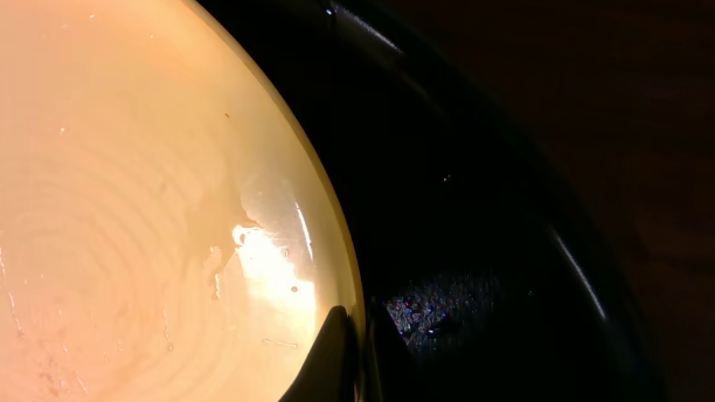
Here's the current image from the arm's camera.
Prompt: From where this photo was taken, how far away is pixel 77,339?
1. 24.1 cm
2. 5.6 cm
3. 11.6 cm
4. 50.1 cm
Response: 3

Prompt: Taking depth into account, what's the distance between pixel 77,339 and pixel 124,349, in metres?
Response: 0.016 m

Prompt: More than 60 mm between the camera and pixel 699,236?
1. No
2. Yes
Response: 2

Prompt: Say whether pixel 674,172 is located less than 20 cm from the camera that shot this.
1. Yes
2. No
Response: 1

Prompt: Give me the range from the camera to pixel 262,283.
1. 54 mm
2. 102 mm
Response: 2

